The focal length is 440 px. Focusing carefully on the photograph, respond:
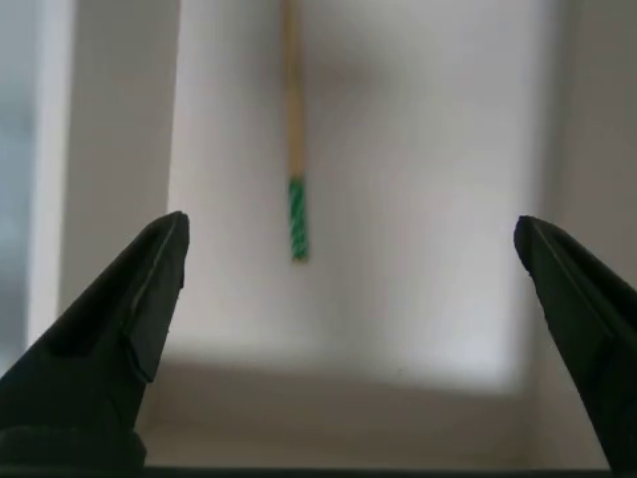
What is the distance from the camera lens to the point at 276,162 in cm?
36.5

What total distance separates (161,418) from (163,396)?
0.021m

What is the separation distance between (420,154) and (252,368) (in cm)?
22.9

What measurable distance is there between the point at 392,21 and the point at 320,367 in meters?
0.290

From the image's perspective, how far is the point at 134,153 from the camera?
320 mm

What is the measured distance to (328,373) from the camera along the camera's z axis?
1.227 feet

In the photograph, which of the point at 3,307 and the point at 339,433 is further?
the point at 3,307

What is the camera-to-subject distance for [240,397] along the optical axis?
0.379 metres

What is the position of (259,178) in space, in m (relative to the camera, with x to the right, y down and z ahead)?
(-0.050, -0.051, 0.369)

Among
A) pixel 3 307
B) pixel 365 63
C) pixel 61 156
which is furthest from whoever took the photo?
pixel 3 307

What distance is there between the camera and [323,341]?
14.81 inches

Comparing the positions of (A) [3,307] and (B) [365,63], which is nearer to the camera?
(B) [365,63]

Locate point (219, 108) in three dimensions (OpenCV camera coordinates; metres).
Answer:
(-0.082, -0.108, 0.360)

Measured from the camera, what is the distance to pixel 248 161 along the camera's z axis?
36.7 centimetres

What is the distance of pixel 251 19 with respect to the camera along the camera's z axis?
349 millimetres

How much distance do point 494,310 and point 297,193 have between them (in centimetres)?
19.3

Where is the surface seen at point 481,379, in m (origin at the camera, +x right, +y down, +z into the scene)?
(0.137, 0.118, 0.365)

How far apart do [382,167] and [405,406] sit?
20.3 centimetres

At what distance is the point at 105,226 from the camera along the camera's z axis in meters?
0.296

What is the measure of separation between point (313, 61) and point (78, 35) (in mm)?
169

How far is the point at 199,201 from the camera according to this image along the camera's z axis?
374 mm

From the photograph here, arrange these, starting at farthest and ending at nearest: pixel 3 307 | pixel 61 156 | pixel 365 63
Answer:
pixel 3 307
pixel 365 63
pixel 61 156

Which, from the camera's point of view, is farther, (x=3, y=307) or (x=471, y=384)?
(x=3, y=307)
